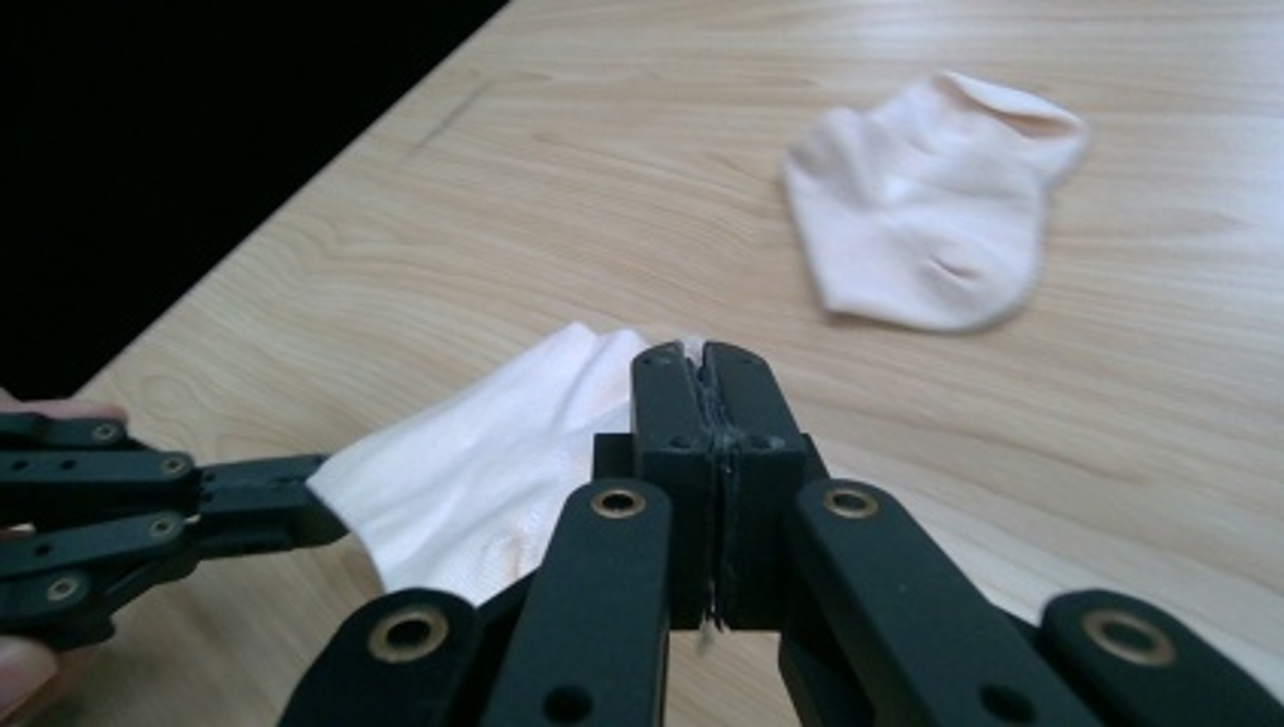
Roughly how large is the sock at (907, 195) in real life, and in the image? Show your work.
Physical size ~ 9.5 cm
Endpoints: (784, 162), (1042, 232)
Apparent size = sqrt((1042 - 784)**2 + (232 - 162)**2) = 267 px
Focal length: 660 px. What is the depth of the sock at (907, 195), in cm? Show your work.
Distance from the camera = focal length * physical size / apparent size = 660 * 9.5 / 267 = 23.5 cm
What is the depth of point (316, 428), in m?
0.283
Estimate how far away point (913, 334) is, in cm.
20.9
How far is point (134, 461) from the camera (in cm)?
17.9
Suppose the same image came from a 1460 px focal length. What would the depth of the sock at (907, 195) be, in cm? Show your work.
Distance from the camera = focal length * physical size / apparent size = 1460 * 9.5 / 267 = 51.9 cm
